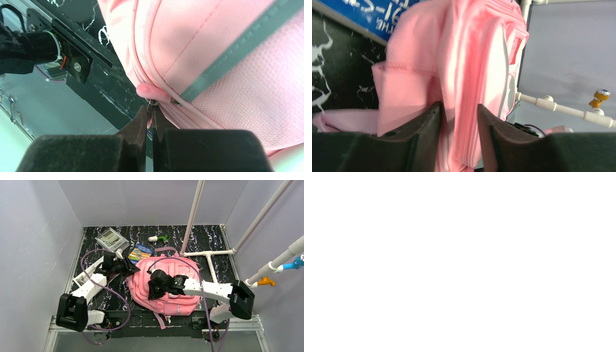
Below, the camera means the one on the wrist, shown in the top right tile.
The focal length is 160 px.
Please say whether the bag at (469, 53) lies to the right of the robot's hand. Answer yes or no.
Yes.
